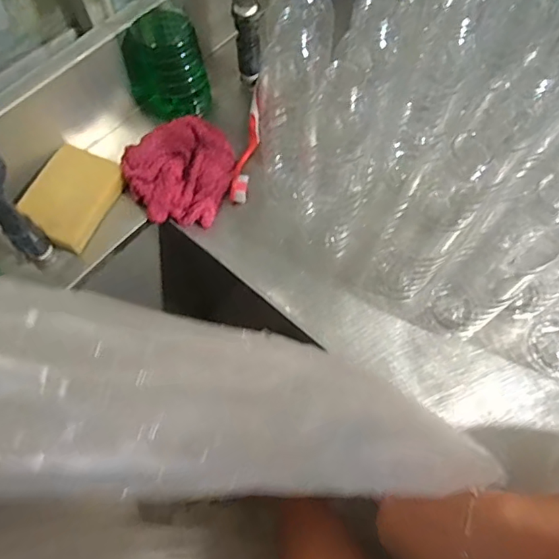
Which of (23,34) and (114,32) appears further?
(23,34)

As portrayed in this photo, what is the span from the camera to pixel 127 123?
60.4 centimetres

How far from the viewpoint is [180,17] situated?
0.497 metres

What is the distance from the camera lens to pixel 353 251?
20.17 inches

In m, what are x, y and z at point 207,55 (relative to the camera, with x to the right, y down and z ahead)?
(-0.088, -0.276, 0.612)

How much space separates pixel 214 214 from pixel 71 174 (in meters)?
0.157

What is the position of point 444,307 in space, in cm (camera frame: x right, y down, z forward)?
(16.3, 2.7, 48.7)

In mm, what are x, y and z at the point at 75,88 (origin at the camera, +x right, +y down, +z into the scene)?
(-224, -210, 553)

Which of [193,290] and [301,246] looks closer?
[301,246]

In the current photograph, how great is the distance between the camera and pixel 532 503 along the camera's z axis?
303 mm

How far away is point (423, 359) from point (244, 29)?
0.392 m

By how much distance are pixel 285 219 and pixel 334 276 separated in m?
0.082

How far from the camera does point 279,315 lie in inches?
19.24

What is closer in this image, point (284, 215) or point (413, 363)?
point (413, 363)

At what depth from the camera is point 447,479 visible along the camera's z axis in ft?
0.941

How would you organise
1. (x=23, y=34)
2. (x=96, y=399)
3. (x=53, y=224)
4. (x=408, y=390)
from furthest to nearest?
1. (x=23, y=34)
2. (x=53, y=224)
3. (x=408, y=390)
4. (x=96, y=399)

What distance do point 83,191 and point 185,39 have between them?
0.188 metres

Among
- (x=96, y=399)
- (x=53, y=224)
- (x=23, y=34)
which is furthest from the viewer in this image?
(x=23, y=34)

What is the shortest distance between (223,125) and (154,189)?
0.136 m

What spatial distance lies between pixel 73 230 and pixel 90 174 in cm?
6.9

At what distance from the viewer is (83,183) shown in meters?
0.532

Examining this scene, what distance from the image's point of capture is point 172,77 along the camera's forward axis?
535 millimetres

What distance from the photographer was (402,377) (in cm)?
46.6
